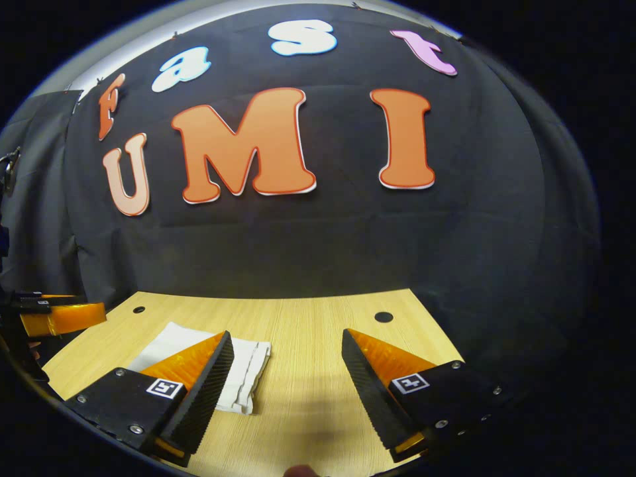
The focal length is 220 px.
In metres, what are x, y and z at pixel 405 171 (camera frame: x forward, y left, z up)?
(0.468, -0.221, 0.182)

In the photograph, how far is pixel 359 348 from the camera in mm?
117

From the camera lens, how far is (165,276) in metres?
0.625

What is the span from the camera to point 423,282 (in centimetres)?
62.3

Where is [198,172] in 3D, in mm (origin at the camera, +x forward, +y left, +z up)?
(464, 303, 200)

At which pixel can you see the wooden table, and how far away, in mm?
[313,330], 500 mm

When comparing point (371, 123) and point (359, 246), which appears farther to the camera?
point (359, 246)

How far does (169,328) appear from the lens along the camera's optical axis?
0.398 m

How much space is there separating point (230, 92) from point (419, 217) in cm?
61.1

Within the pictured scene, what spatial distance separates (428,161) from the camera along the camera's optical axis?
455 millimetres

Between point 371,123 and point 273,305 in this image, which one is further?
point 273,305

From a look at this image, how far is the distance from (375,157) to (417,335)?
0.493m

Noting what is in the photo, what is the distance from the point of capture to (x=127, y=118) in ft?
1.238

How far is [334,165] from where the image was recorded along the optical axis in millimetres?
469

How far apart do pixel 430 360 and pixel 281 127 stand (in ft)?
2.235

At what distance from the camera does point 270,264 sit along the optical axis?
59.4 centimetres

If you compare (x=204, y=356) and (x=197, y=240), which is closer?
(x=204, y=356)

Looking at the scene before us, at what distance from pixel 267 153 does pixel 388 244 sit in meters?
0.407
